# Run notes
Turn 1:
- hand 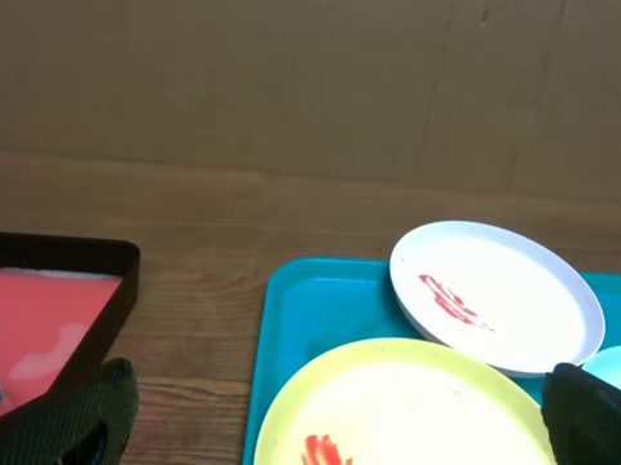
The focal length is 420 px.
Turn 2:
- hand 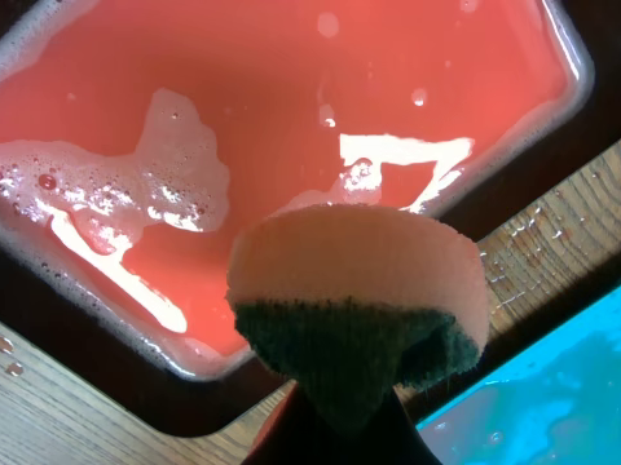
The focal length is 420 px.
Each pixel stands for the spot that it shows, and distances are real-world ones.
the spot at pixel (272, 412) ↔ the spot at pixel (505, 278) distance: 16 centimeters
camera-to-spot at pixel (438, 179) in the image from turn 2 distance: 20 centimeters
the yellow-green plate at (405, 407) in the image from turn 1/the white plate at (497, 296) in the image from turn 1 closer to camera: the yellow-green plate
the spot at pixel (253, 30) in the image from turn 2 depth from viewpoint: 17 centimeters
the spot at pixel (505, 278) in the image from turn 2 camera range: 23 centimeters
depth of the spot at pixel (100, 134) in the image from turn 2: 19 centimeters
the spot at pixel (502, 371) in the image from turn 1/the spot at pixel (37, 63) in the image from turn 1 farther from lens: the spot at pixel (37, 63) in the image from turn 1
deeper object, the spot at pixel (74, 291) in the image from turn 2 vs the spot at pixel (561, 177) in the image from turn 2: the spot at pixel (74, 291) in the image from turn 2
